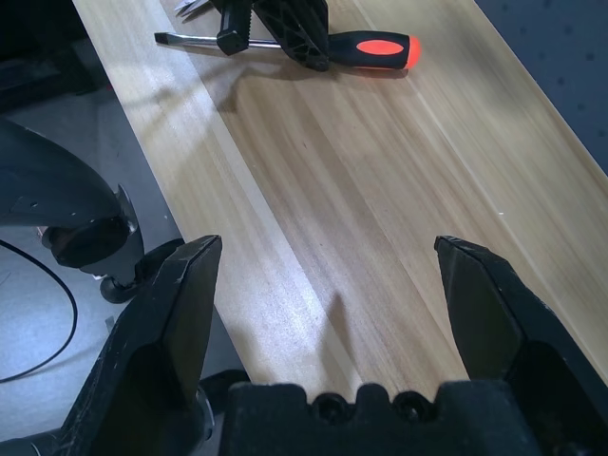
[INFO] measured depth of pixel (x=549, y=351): 7.5 centimetres.
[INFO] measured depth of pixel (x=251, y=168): 23.4 centimetres.
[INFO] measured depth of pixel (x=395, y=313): 21.7 centimetres.
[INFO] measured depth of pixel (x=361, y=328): 21.1 centimetres.
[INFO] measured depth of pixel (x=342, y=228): 22.9 centimetres.
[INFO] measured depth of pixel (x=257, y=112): 24.8 centimetres.
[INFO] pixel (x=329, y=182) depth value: 23.8 centimetres.
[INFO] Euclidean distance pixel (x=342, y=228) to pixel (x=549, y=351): 15.8 centimetres.
